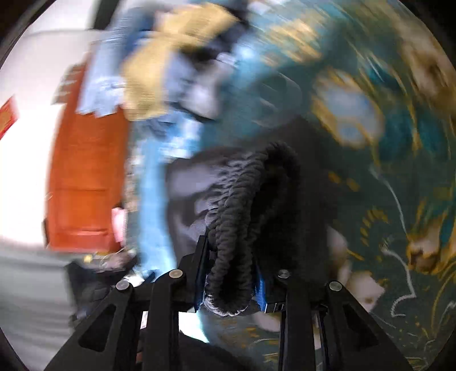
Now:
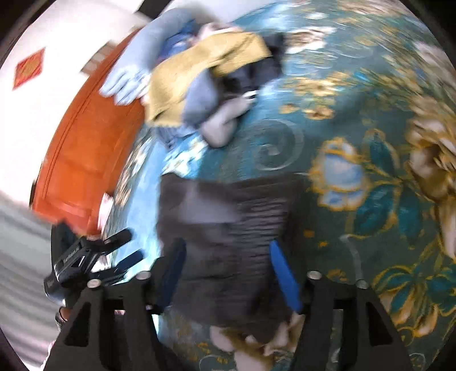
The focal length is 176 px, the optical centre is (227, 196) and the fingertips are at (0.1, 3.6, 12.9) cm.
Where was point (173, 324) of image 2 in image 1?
[214, 317]
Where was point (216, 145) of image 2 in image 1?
[210, 116]
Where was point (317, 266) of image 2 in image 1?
[353, 210]
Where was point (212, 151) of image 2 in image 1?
[208, 125]
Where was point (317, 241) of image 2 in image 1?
[347, 183]
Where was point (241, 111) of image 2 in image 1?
[224, 76]
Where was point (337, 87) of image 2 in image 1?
[314, 26]
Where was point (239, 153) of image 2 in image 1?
[235, 117]
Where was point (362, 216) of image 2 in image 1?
[385, 146]
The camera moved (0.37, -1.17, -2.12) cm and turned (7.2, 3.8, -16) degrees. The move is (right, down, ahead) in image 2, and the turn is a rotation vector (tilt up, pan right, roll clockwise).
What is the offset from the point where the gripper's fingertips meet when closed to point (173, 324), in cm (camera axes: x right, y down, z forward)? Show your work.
In image 1: (214, 317)
Lens distortion: too large to triangulate
Depth: about 25.8 cm
Right of the camera: about -10.4 cm
Down from the camera: about 24.5 cm
From the fingertips = (right, down, depth) - fingertips = (-10.4, 24.5, 25.8) - (0.1, 3.6, 12.9) = (-10.5, 20.9, 12.9) cm
Between the fingers? no
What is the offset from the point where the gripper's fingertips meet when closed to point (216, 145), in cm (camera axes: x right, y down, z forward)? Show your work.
In image 1: (210, 116)
Lens distortion: small
Without the rotation = (210, 116) rotated by (-7.2, -3.8, 16) degrees = (218, 138)
Disparity in y = 138 - 145 = -7 px, too small to triangulate
Depth: about 30.9 cm
Right of the camera: about -2.0 cm
Down from the camera: about -9.3 cm
From the fingertips = (right, down, depth) - fingertips = (-2.0, -9.3, 30.9) - (0.1, 3.6, 12.9) = (-2.1, -12.9, 18.0) cm
Between the fingers? no
